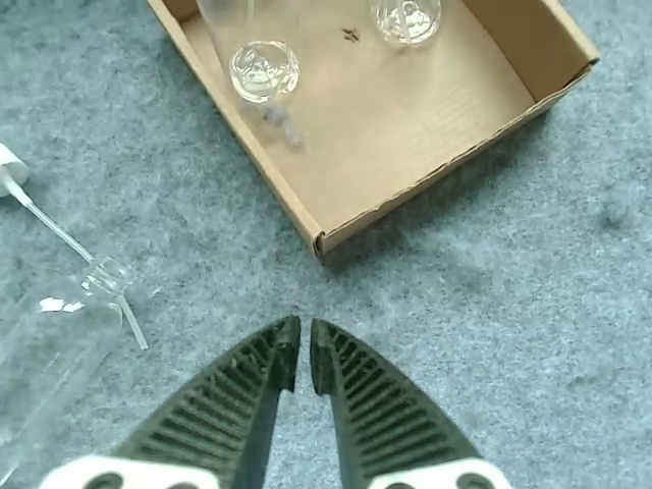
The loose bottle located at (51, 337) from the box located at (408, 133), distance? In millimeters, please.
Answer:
199 mm
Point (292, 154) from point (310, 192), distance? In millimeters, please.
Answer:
22 mm
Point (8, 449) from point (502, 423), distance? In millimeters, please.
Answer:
228 mm
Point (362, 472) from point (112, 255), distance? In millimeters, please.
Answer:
190 mm
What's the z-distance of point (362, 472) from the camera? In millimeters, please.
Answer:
77 mm
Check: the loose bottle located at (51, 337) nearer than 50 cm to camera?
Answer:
yes
